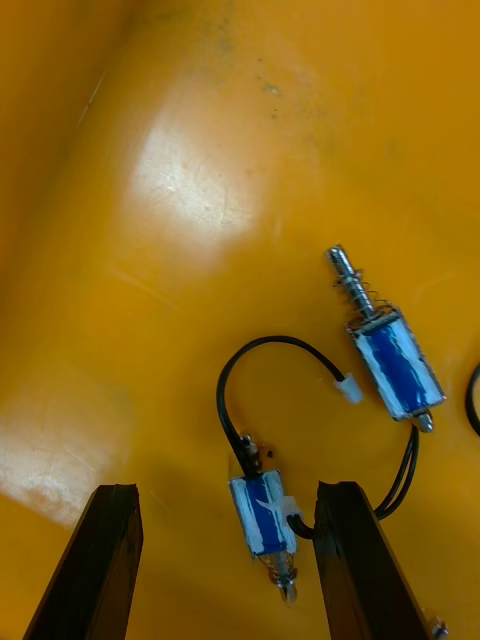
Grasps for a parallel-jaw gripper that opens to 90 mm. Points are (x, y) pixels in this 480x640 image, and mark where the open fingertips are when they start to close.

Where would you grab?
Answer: [[315, 356], [429, 298]]

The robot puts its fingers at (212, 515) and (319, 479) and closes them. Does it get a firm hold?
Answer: Yes

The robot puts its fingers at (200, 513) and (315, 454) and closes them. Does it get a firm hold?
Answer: Yes

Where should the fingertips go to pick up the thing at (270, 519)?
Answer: [[205, 522], [323, 475]]

